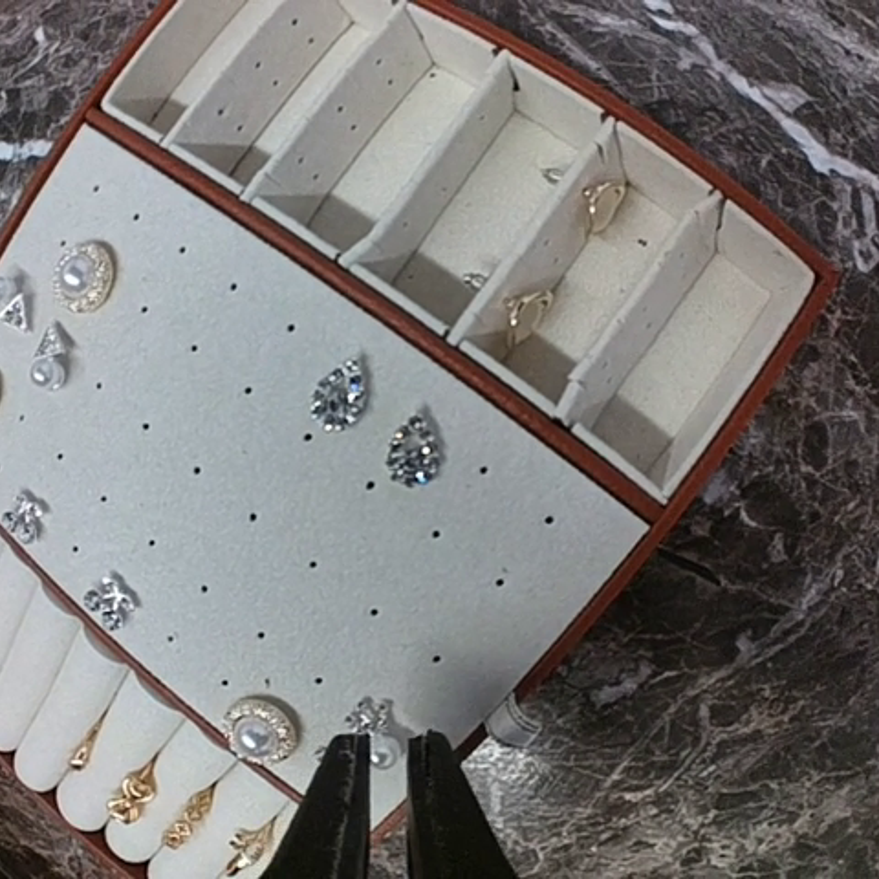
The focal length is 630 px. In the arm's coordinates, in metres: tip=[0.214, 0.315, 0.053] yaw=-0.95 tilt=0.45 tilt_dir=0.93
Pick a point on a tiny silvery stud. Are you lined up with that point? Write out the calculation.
Tiny silvery stud: at (339, 394)
Where the gripper would land: (402, 711)
Error right in the image: about -0.011 m
Error up in the image: about 0.060 m
Image right, in the arm's axes = (cos(yaw), sin(yaw)) = (cos(-0.95), sin(-0.95)) = (0.582, -0.813)
Image up, in the arm's axes = (-sin(yaw), cos(yaw)) = (0.813, 0.582)
Move = error right * image right + error up * image up = -0.011 * (0.582, -0.813) + 0.060 * (0.813, 0.582) = (0.042, 0.044) m
New position = tip + move = (0.214, 0.315) + (0.042, 0.044) = (0.256, 0.359) m
Distance to move = sqrt(0.042^2 + 0.044^2) = 0.061 m
Lined up (within 0.02 m)? 0.061 >= 0.02, so no
